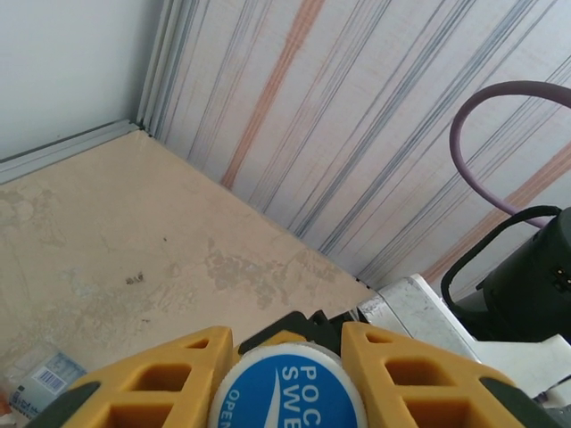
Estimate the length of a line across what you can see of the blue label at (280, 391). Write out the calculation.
Real span ≈ 2.3 cm
Endpoints: (228, 391), (345, 391)
Span in pixels = 345 - 228 = 117 px
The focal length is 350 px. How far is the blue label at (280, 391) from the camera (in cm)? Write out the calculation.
Depth = focal length * real span / span in pixels = 350 * 2.3 / 117 = 6.9 cm
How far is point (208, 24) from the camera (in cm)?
71.0
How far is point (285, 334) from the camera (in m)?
0.177
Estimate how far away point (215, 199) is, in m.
0.767
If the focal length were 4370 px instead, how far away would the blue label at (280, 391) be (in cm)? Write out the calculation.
Depth = focal length * real span / span in pixels = 4370 * 2.3 / 117 = 85.9 cm
